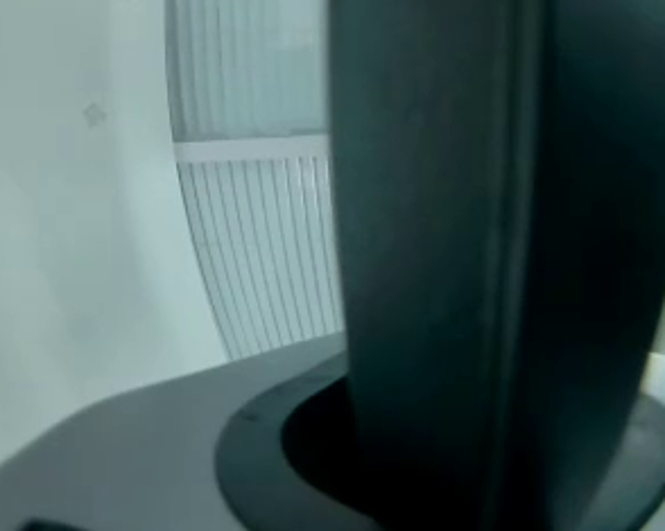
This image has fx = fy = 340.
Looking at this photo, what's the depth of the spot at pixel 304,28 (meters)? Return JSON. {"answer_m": 0.396}
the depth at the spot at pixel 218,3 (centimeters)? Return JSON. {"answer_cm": 38.6}
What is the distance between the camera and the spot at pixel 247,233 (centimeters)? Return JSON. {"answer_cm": 55.8}
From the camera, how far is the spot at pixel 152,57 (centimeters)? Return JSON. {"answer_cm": 39.2}
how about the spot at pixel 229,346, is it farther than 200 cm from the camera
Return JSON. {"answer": false}
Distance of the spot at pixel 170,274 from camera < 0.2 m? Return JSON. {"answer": false}
